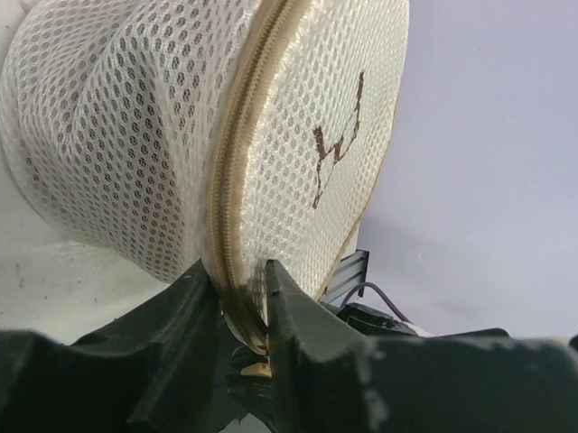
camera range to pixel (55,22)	17 centimetres
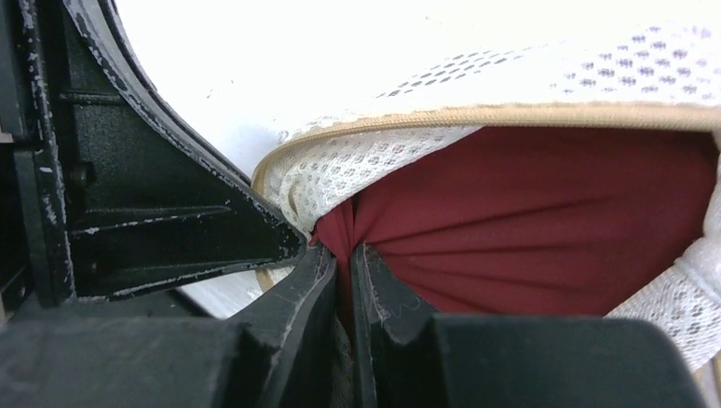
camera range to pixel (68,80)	11 centimetres
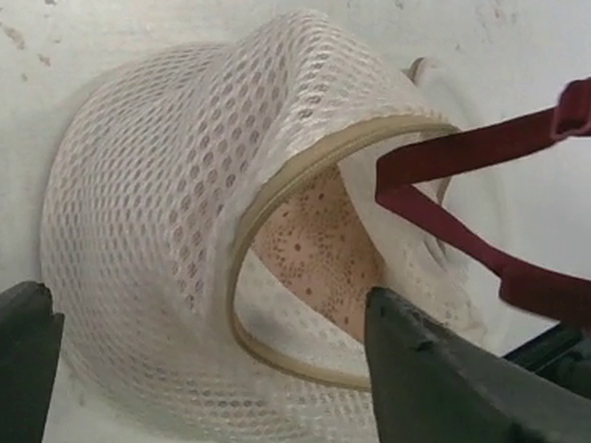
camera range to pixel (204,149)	18 centimetres
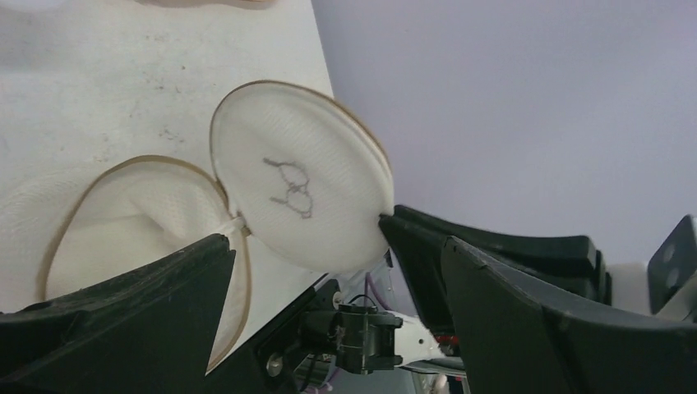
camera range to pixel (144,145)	36 centimetres
